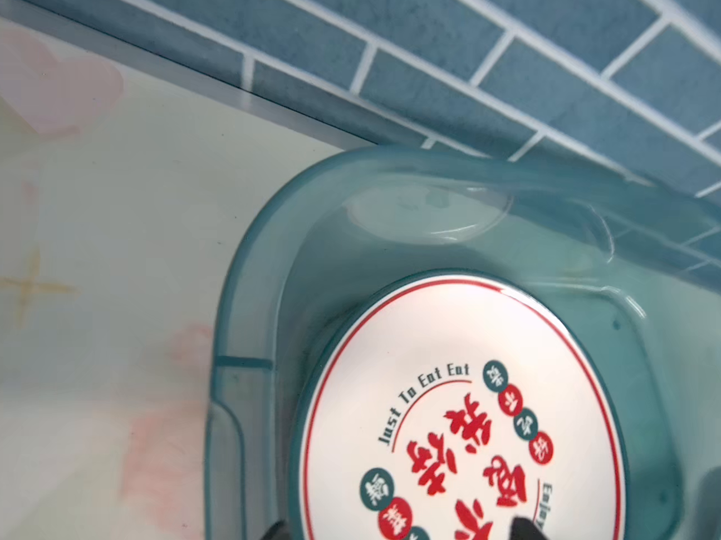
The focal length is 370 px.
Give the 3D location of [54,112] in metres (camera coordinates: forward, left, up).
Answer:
(0.204, 0.142, 0.068)

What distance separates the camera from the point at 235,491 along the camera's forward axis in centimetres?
9.7

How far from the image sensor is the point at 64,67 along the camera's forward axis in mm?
213

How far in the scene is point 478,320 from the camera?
0.220 metres

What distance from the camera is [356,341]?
0.184 meters

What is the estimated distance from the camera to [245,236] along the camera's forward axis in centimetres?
12.1

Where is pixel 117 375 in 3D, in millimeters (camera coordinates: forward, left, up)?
(171, 104, -44)

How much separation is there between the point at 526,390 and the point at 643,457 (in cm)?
13.3

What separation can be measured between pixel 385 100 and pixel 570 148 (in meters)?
0.135

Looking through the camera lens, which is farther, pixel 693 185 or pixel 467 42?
pixel 693 185

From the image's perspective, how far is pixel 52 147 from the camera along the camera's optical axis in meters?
0.197

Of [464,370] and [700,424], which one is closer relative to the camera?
[464,370]

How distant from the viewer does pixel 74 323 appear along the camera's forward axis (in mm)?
174

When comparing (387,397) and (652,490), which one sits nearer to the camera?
(387,397)

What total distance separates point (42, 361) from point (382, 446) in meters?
0.148

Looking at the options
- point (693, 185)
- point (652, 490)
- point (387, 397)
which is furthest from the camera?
point (693, 185)

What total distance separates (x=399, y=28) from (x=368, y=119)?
0.064 meters

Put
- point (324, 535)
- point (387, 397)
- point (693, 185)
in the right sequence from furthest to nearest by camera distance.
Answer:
point (693, 185), point (387, 397), point (324, 535)

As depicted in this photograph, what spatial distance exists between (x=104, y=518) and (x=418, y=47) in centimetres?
25.8

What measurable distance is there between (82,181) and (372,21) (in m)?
0.161

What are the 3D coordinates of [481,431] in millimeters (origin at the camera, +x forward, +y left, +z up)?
(199, -70, -87)

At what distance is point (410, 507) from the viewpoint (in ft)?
0.561

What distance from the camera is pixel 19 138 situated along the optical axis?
0.194 m
